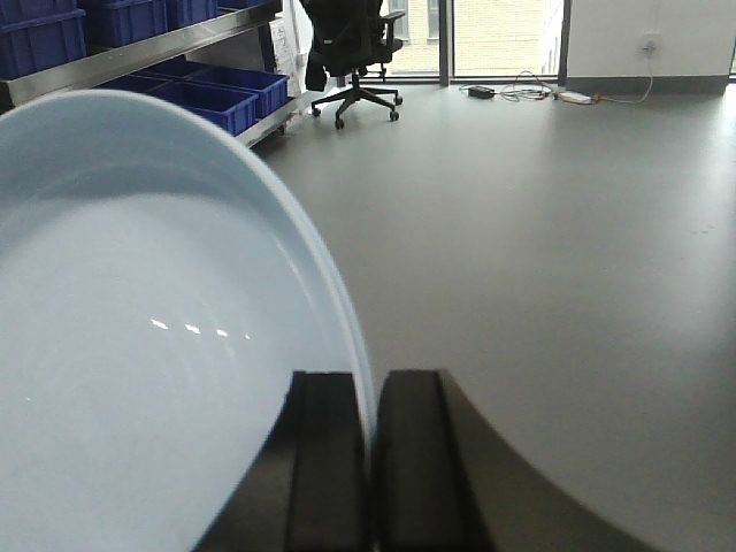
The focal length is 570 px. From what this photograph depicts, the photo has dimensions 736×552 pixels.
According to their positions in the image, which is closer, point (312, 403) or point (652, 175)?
point (312, 403)

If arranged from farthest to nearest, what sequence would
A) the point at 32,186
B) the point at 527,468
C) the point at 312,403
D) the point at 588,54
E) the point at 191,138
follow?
the point at 588,54 > the point at 32,186 > the point at 191,138 > the point at 312,403 > the point at 527,468

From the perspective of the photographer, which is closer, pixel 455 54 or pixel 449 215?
pixel 449 215

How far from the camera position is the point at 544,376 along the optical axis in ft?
4.953

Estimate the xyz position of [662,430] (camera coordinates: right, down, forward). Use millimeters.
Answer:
(692, 405, 1325)

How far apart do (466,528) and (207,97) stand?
10.638ft

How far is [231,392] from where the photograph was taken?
6.27 inches

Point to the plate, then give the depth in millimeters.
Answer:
[150, 322], 171 millimeters

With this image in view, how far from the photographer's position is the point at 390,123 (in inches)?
141.77

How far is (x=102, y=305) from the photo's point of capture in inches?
7.00

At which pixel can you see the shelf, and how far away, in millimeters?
(150, 45), 2254 millimeters

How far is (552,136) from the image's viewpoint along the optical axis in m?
3.116

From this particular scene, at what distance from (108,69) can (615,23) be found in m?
3.009

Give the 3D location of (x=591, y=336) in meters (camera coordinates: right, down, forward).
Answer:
(0.651, 0.229, 1.634)

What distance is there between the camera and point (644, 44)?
354.8 cm

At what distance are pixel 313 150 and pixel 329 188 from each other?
605 mm

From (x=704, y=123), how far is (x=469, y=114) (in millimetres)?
1295

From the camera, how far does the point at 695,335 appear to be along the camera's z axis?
1.600 m

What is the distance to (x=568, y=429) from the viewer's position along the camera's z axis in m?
1.352
